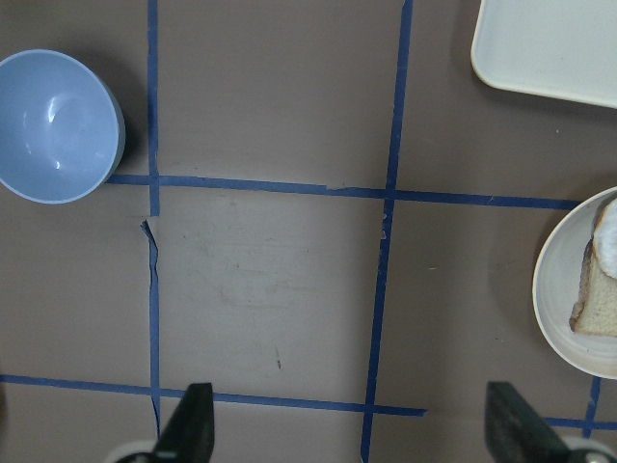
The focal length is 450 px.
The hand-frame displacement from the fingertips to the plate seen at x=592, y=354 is 28.0 centimeters right, 10.0 centimeters down and 29.3 centimeters forward.
